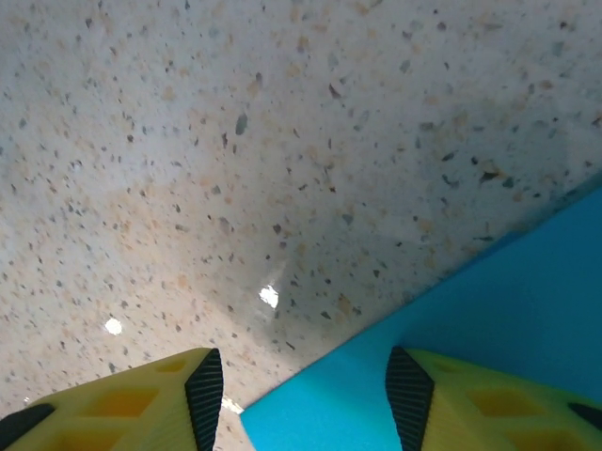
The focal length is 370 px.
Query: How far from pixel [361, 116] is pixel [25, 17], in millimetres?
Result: 124 millimetres.
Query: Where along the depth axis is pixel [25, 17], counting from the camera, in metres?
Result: 0.125 metres.
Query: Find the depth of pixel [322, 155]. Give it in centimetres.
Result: 9.1 centimetres.
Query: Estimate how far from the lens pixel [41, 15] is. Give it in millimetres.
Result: 122 millimetres.
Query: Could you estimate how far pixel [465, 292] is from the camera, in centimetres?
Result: 8.1 centimetres.
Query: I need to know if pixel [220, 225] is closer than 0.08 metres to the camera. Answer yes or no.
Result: No.
